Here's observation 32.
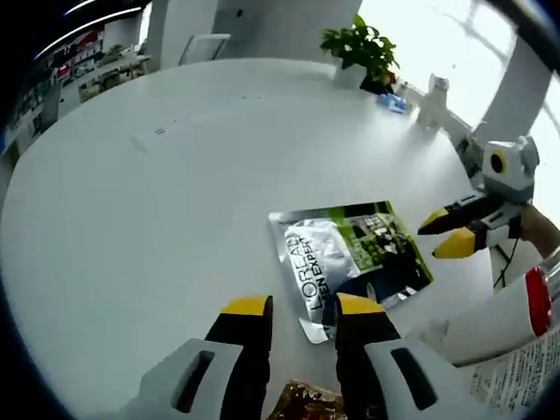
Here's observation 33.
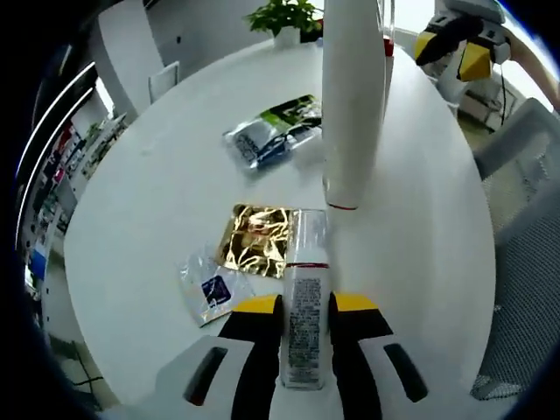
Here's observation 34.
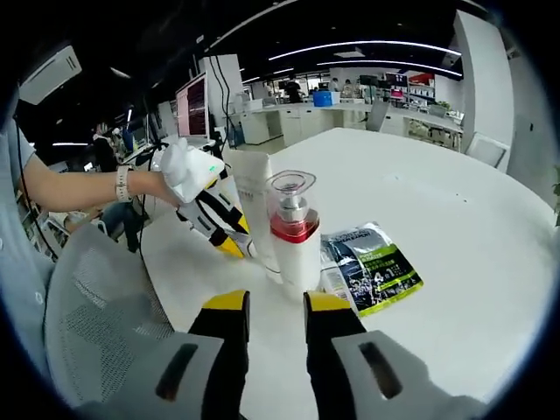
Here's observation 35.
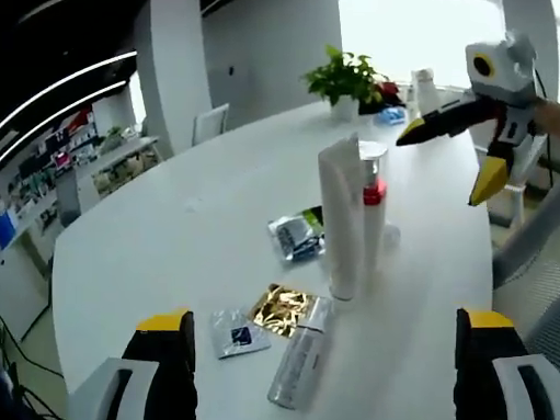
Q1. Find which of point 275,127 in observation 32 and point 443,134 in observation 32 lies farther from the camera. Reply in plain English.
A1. The farther one is point 443,134 in observation 32.

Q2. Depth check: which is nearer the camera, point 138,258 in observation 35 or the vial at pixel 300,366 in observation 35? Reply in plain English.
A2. Should be the vial at pixel 300,366 in observation 35.

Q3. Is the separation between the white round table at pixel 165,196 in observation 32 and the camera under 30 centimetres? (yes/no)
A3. yes

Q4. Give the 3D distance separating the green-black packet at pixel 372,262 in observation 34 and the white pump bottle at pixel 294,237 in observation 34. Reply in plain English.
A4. Straight line: 16.6 centimetres.

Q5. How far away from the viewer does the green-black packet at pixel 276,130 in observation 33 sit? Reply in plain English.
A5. Maybe 21.7 centimetres.

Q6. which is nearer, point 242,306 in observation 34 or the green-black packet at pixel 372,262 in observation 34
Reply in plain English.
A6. It looks like point 242,306 in observation 34 is nearer.

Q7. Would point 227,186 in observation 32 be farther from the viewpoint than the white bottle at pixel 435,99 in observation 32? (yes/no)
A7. no

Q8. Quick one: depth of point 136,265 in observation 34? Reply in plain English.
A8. Around 30.0 centimetres.

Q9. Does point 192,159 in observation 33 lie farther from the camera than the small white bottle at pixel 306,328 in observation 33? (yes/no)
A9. yes

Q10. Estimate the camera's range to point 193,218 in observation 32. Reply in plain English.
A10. Around 16.5 centimetres.

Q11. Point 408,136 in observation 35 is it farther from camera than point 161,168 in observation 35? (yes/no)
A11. no

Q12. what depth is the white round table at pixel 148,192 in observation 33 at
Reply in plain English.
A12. Its depth is about 21.2 centimetres.

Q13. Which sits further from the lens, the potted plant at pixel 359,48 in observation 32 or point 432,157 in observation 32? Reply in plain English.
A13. Looks like the potted plant at pixel 359,48 in observation 32.

